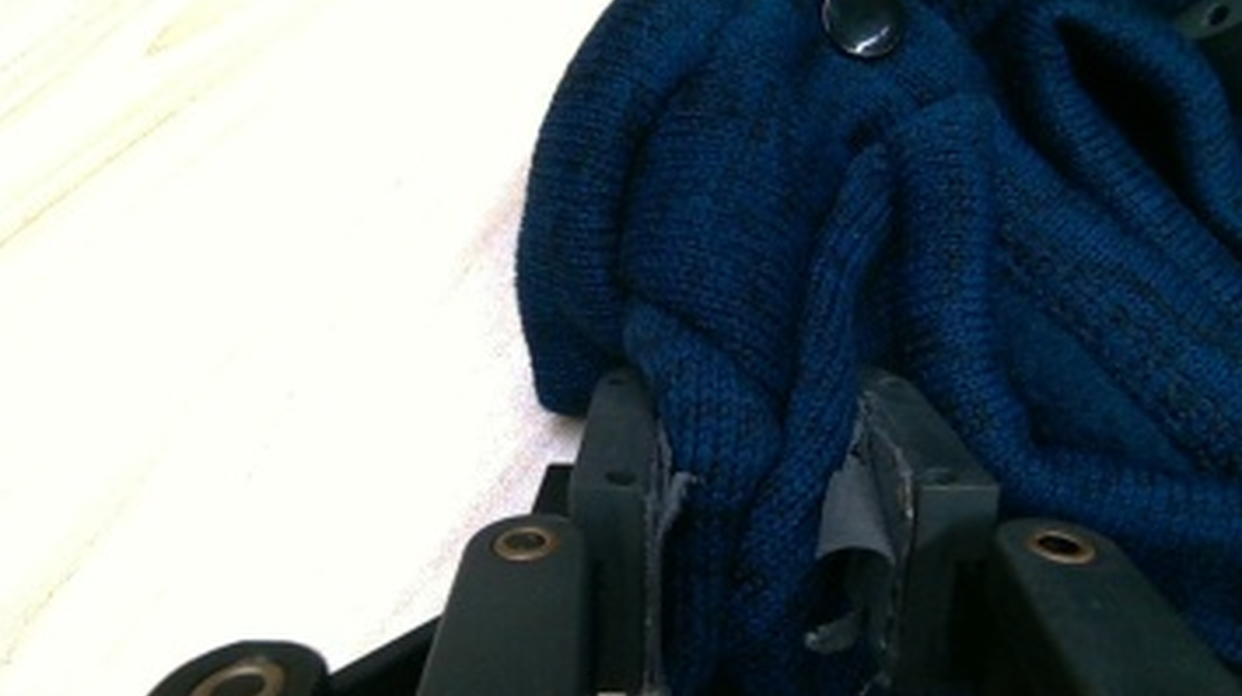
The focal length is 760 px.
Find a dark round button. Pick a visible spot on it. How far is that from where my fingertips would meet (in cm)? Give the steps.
Where the fingertips would meet: pixel (750, 439), depth ≈ 11.4 cm
Dark round button: pixel (858, 15), depth ≈ 11.1 cm
Forward = object depth − fingertip depth = 11.1 − 11.4 = -0.3 cm
Right of the fingertips ≈ 1.6 cm
Down from the fingertips ≈ -6.2 cm
Total distance = √(forward² + right² + down²) = √((-0.3)² + 1.6² + (-6.2)²) = 6.4 cm
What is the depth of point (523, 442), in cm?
12.0
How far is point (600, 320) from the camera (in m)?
0.094
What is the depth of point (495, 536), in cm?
7.1
